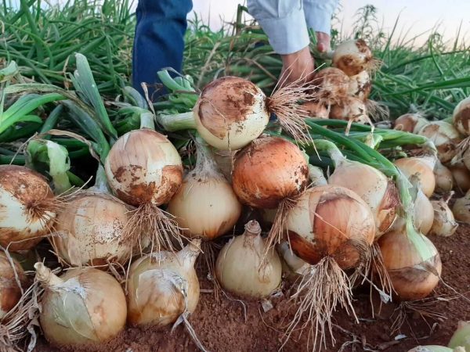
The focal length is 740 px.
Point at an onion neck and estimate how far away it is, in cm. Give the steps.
Pixel: (177, 121)
Edge pixels: (157, 121), (195, 121)
Apparent span = 195 - 157 = 38 px
Physical span: about 4.5 cm
Depth = focal length * physical span / apparent span = 740 * 4.5 / 38 = 87.6 cm
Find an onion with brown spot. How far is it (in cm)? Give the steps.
Pixel: (81, 307)
Edge pixels: (44, 295), (124, 321)
Apparent span = sqrt((124 - 44)^2 + (321 - 295)^2) = 84 px
Physical span: about 8.5 cm
Depth = focal length * physical span / apparent span = 740 * 8.5 / 84 = 74.9 cm
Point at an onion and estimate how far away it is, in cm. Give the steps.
Pixel: (146, 181)
Edge pixels: (136, 130), (158, 249)
Apparent span = sqrt((158 - 136)^2 + (249 - 130)^2) = 121 px
Physical span: about 13.2 cm
Depth = focal length * physical span / apparent span = 740 * 13.2 / 121 = 80.7 cm
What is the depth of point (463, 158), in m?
1.24
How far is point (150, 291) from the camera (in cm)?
77.5
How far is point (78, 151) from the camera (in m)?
0.91
